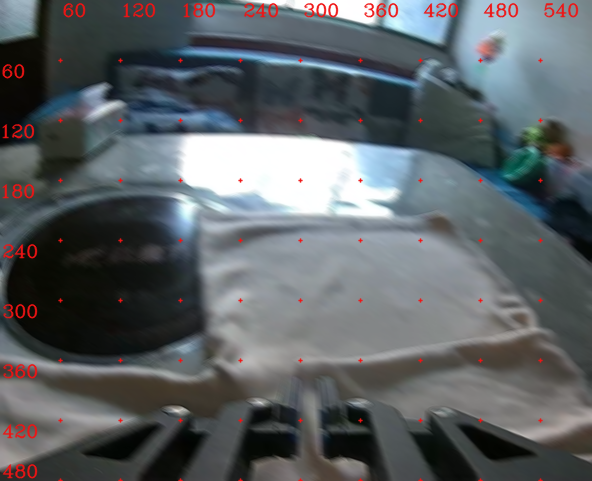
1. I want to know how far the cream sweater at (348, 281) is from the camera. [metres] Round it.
0.30 m
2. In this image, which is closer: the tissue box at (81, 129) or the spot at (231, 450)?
the spot at (231, 450)
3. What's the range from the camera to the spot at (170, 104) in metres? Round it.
1.61 m
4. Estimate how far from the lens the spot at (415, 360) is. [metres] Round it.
0.23 m
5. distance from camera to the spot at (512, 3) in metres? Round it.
2.08 m
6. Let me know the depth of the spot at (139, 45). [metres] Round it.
1.70 m
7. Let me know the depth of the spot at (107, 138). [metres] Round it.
0.51 m
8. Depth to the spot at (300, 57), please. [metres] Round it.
2.26 m
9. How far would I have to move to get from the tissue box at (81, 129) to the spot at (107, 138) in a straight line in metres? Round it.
0.07 m
